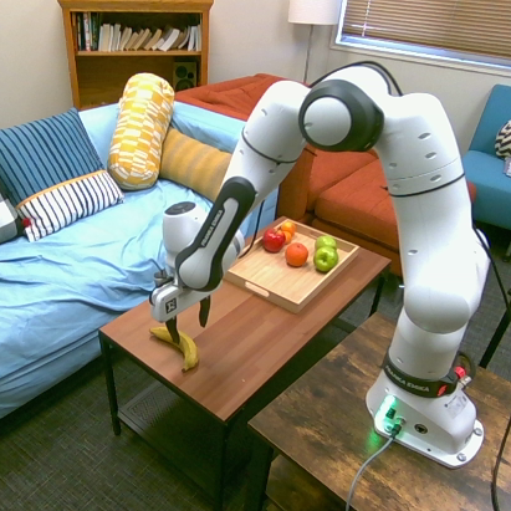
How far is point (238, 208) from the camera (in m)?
0.87
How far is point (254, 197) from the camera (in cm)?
86.7
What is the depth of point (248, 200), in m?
0.86
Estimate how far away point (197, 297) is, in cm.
116.8
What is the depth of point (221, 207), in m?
0.88
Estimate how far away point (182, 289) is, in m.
1.12
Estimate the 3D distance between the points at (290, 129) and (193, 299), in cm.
48.5
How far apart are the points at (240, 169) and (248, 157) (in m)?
0.03
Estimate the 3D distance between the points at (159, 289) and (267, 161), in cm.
39.1
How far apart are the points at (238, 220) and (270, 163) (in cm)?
11.4
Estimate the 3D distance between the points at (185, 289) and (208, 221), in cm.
26.5
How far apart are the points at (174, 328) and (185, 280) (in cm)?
22.7
